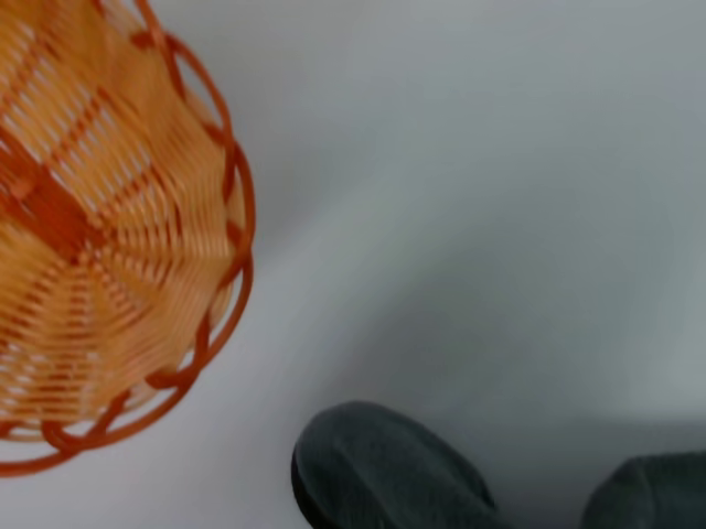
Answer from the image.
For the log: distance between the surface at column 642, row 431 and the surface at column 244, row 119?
Approximately 210 millimetres.
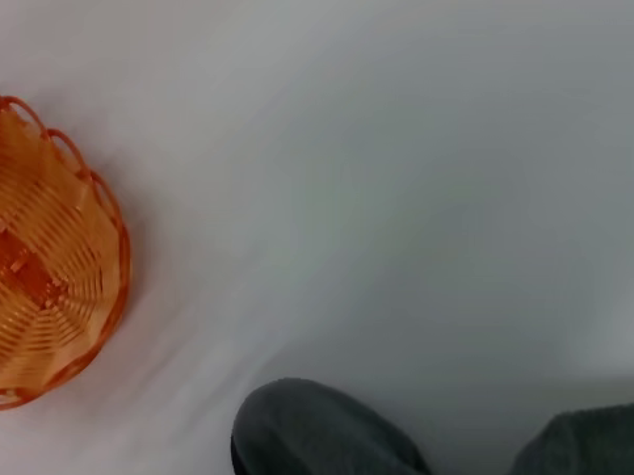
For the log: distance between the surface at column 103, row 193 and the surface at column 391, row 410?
Approximately 155 millimetres.
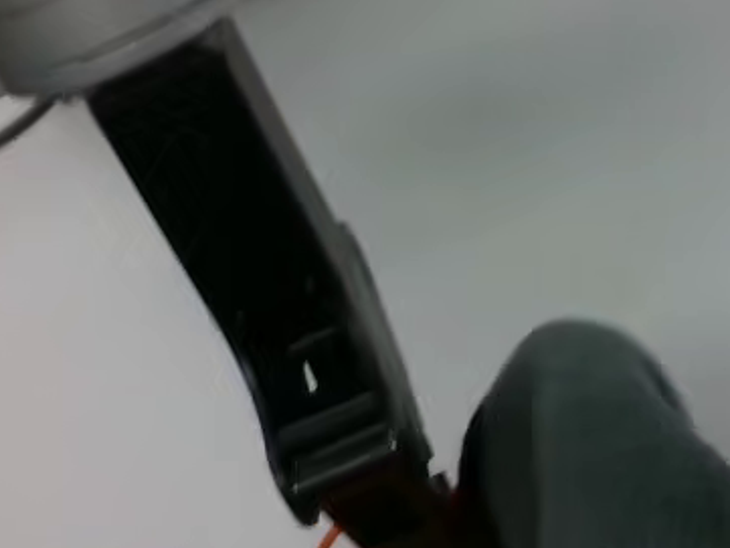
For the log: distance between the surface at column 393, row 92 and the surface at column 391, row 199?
Approximately 66 millimetres.
